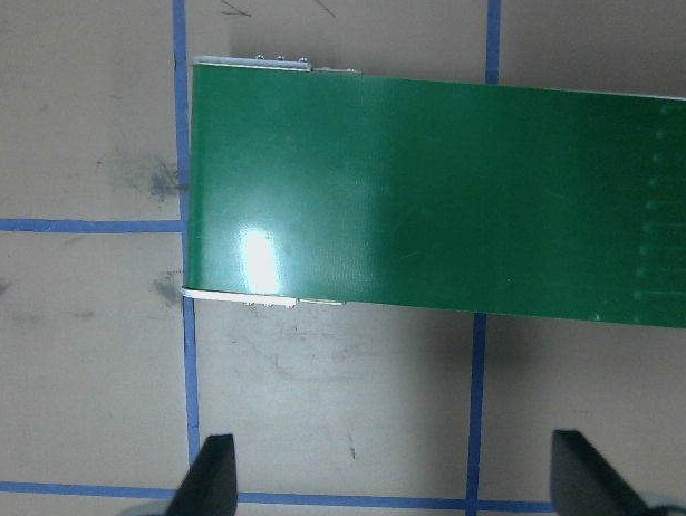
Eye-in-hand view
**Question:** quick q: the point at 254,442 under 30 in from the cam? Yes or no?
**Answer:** Yes.

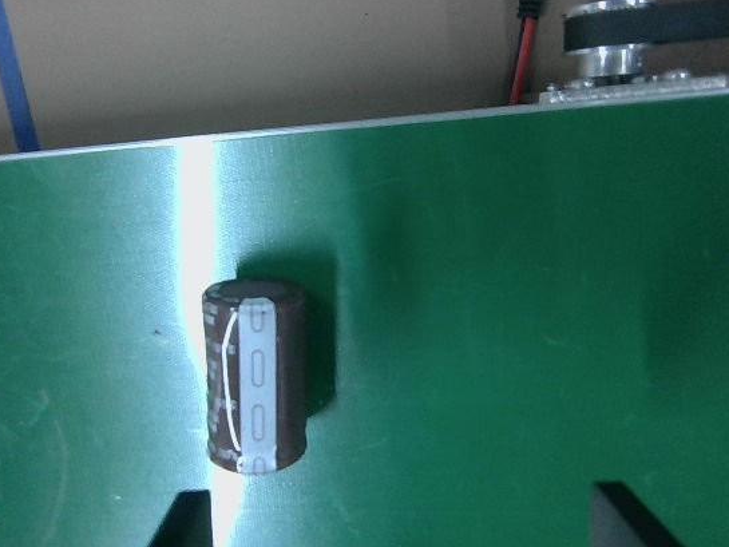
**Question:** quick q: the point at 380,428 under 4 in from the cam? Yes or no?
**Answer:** No.

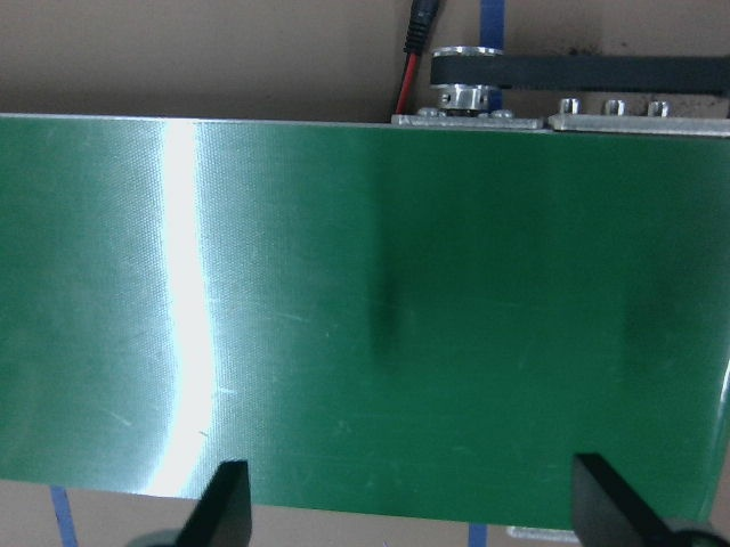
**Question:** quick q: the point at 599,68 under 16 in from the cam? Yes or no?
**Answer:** Yes.

